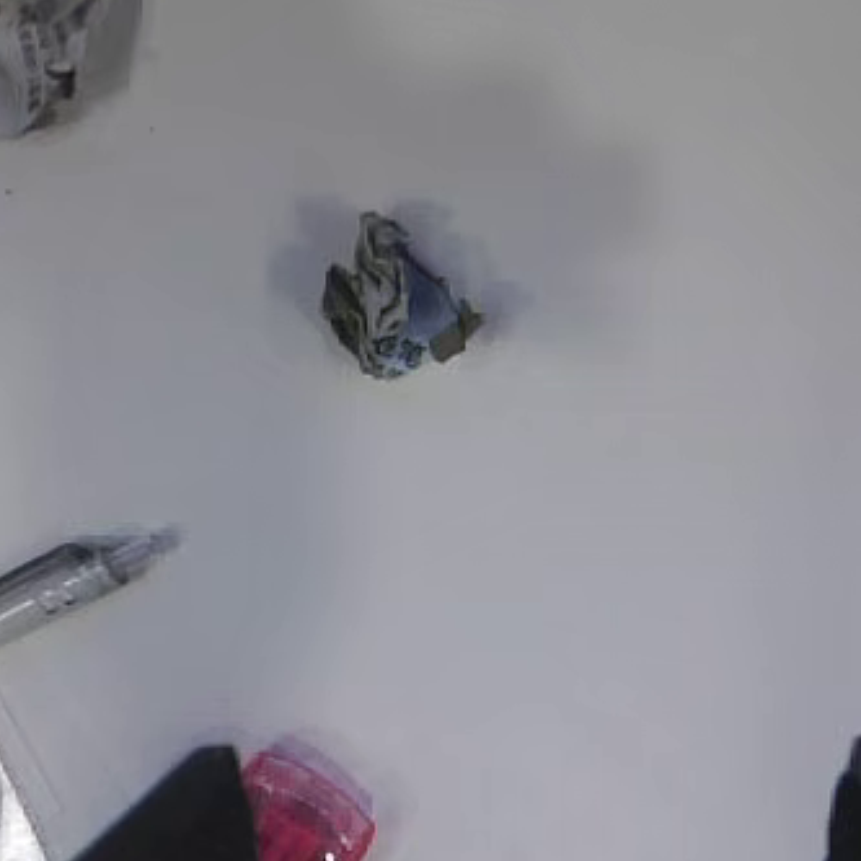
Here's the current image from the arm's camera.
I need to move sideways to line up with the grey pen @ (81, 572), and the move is 0.108 meters left.
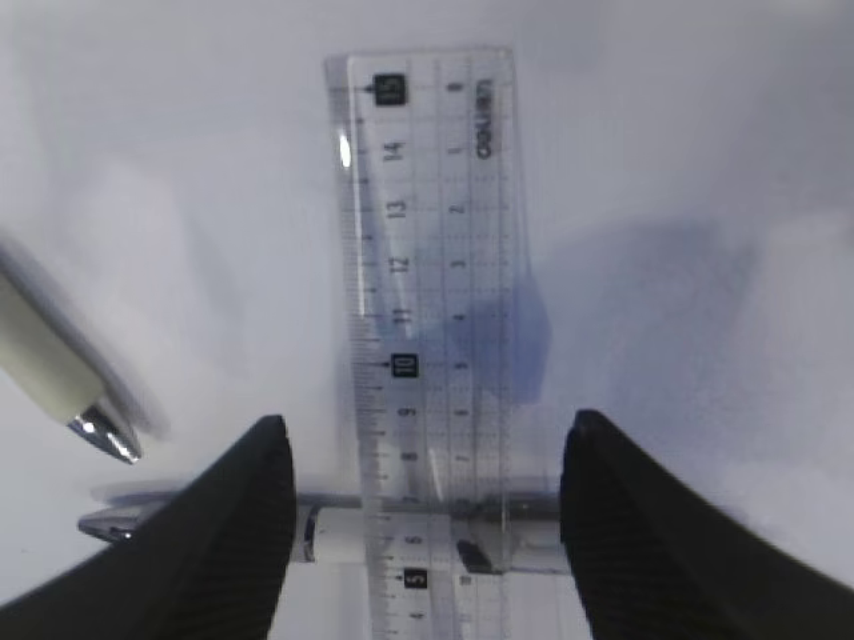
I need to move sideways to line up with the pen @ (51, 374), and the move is 0.074 meters left.
